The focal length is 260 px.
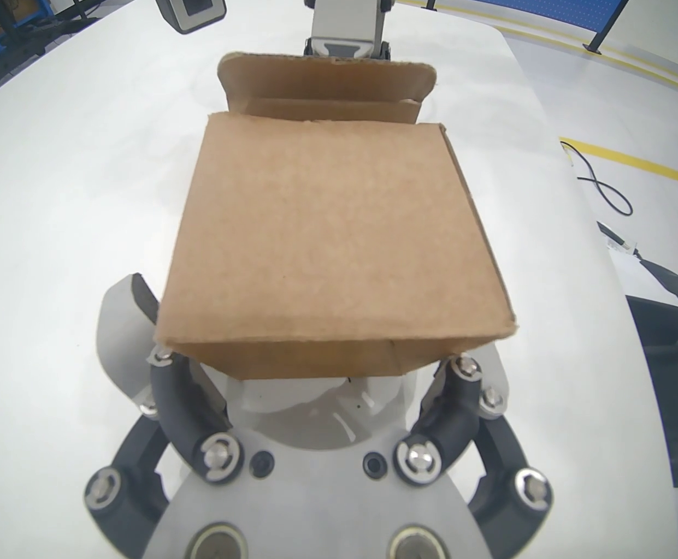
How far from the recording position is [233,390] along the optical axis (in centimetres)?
11.1

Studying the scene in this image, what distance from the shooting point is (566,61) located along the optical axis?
1.90 meters

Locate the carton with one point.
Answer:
(331,222)

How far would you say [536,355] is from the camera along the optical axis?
0.457ft

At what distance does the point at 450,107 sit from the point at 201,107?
0.758ft

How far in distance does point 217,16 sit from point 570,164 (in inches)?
12.10

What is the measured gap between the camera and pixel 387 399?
0.12 metres

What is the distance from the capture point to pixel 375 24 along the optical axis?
13.3 cm

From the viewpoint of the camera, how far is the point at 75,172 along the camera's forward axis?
0.518 ft

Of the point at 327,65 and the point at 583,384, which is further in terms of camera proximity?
the point at 583,384

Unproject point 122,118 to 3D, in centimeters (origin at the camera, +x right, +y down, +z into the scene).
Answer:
(-17.5, -13.1, 19.0)

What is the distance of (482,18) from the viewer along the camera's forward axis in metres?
2.14

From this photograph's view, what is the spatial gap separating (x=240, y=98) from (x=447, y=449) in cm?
12.0

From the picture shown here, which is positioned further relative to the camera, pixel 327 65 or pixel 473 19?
pixel 473 19

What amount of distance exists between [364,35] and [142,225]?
0.17 m

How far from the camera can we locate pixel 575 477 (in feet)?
0.37

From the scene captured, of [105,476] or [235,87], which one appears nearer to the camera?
[105,476]

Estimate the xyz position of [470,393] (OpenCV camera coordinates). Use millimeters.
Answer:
(39, 33, 78)
